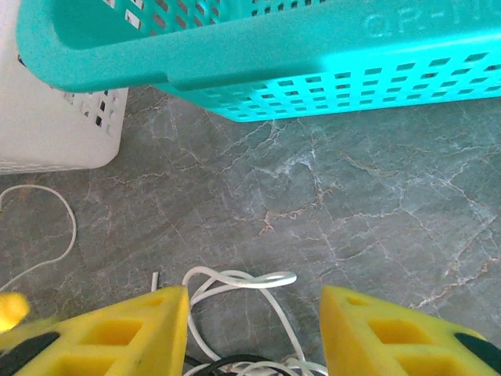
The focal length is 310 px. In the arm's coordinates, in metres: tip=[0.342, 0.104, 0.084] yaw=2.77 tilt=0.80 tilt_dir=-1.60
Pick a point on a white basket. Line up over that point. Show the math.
White basket: at (55, 129)
Where the gripper would land: (297, 291)
Error right in the image ≈ -0.104 m
Error up in the image ≈ 0.076 m
Image right, in the arm's axes = (cos(yaw), sin(yaw)) = (cos(2.77), sin(2.77)) = (-0.932, 0.363)
Image up, in the arm's axes = (-sin(yaw), cos(yaw)) = (-0.363, -0.932)
Move = error right * image right + error up * image up = -0.104 * (-0.932, 0.363) + 0.076 * (-0.363, -0.932) = (0.069, -0.109) m
New position = tip + move = (0.342, 0.104) + (0.069, -0.109) = (0.411, -0.005) m
Length of the move = sqrt(0.069^2 + (-0.109)^2) = 0.129 m
Lined up already (within 0.02 m)? 0.129 >= 0.02, so no
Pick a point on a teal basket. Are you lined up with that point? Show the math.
Teal basket: at (249, 60)
Where the gripper would land: (297, 291)
Error right in the image ≈ 0.011 m, ignoring height (the point only appears left of the landing spot because of the viewpoint)
Error up in the image ≈ 0.055 m
Image right, in the arm's axes = (cos(yaw), sin(yaw)) = (cos(2.77), sin(2.77)) = (-0.932, 0.363)
Image up, in the arm's axes = (-sin(yaw), cos(yaw)) = (-0.363, -0.932)
Move = error right * image right + error up * image up = 0.011 * (-0.932, 0.363) + 0.055 * (-0.363, -0.932) = (-0.030, -0.047) m
New position = tip + move = (0.342, 0.104) + (-0.030, -0.047) = (0.312, 0.057) m
Length of the move = sqrt((-0.030)^2 + (-0.047)^2) = 0.056 m
Lined up (within 0.02 m)? 0.056 >= 0.02, so no
